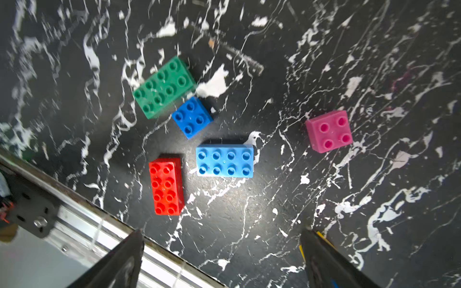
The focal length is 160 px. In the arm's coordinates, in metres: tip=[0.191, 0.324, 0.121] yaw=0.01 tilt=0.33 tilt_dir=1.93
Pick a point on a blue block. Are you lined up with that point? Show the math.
Blue block: pixel (223, 160)
Where the gripper would land: (235, 175)
Gap right in the image ≈ -0.013 m
Gap up in the image ≈ 0.022 m
Image right, in the arm's axes = (cos(yaw), sin(yaw)) = (cos(0.01), sin(0.01)) = (1.000, 0.010)
Image up, in the arm's axes = (-sin(yaw), cos(yaw)) = (-0.010, 1.000)
Move = gap right * image right + gap up * image up = -0.013 * (1.000, 0.010) + 0.022 * (-0.010, 1.000) = (-0.013, 0.022) m
Goal = tip + move = (0.191, 0.324) + (-0.013, 0.022) = (0.178, 0.346) m
Distance to move = sqrt((-0.013)^2 + 0.022^2) = 0.026 m
Lined up (within 0.02 m)? 0.026 >= 0.02, so no
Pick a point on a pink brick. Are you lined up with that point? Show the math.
Pink brick: pixel (329, 129)
Where the gripper would land: (235, 175)
Gap right in the image ≈ 0.092 m
Gap up in the image ≈ 0.056 m
Image right, in the arm's axes = (cos(yaw), sin(yaw)) = (cos(0.01), sin(0.01)) = (1.000, 0.010)
Image up, in the arm's axes = (-sin(yaw), cos(yaw)) = (-0.010, 1.000)
Move = gap right * image right + gap up * image up = 0.092 * (1.000, 0.010) + 0.056 * (-0.010, 1.000) = (0.091, 0.057) m
Goal = tip + move = (0.191, 0.324) + (0.091, 0.057) = (0.282, 0.381) m
Distance to move = sqrt(0.091^2 + 0.057^2) = 0.107 m
Lined up (within 0.02 m)? 0.107 >= 0.02, so no
